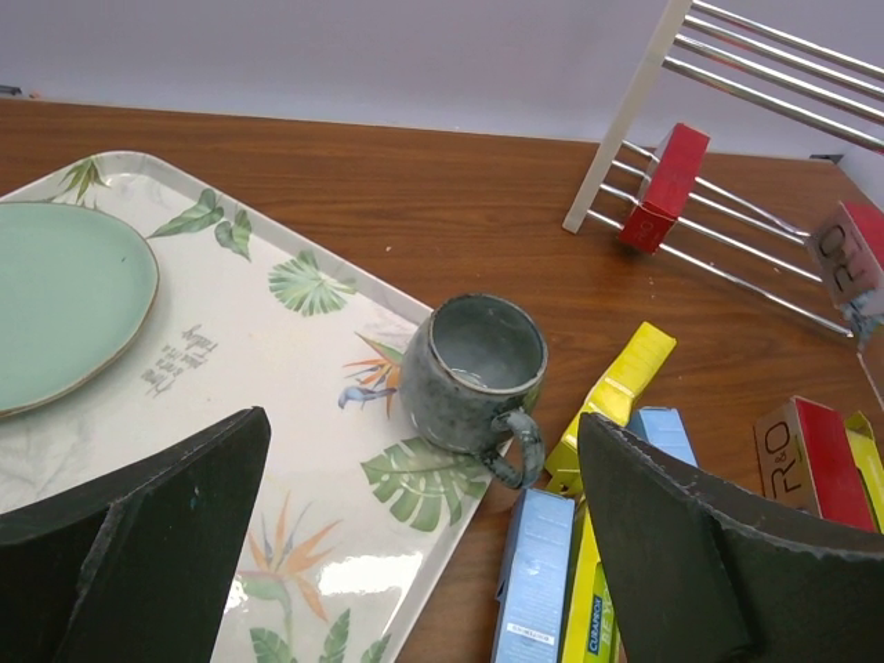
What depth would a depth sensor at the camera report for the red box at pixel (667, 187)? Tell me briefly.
About 524 millimetres.
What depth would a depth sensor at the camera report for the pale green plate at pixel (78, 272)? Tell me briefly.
About 402 millimetres.
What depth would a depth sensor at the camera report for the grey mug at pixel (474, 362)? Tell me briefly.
About 409 millimetres.
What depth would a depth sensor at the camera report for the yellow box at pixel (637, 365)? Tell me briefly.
About 421 millimetres.
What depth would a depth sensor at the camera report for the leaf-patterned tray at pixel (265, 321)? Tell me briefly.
About 421 millimetres.
